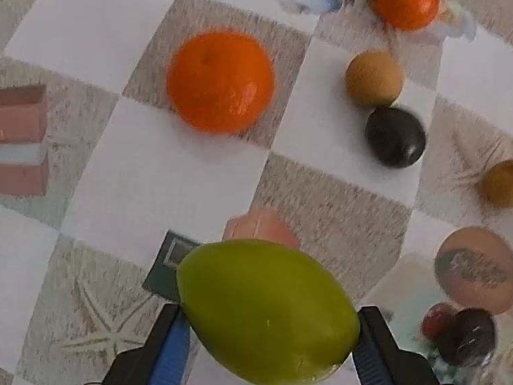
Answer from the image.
In reality, the smooth green oval fruit at (267, 312) is 50 millimeters wide.
A straight line from the checked tablecloth at (55, 11) to the smooth green oval fruit at (267, 312) would be 167 millimeters long.
The distance between the lens and the checked tablecloth at (55, 11) is 165 millimeters.
The range from the camera to the smooth green oval fruit at (267, 312) is 103 millimeters.
